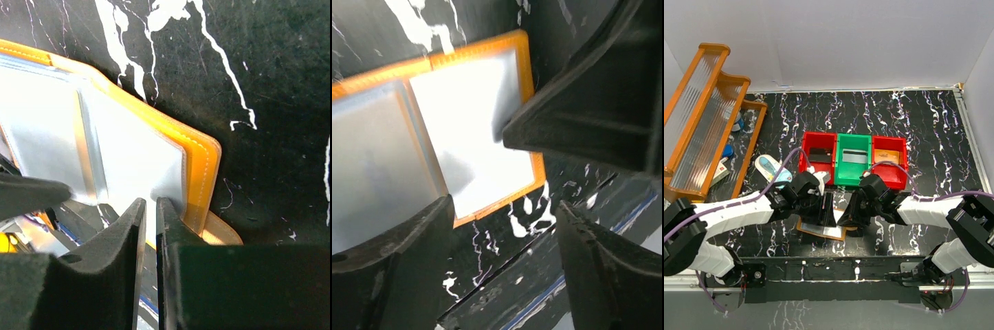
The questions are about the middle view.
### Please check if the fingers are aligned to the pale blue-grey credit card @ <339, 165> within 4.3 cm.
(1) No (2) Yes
(1)

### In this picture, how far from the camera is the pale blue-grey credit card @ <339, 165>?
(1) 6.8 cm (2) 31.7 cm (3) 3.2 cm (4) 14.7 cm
(4)

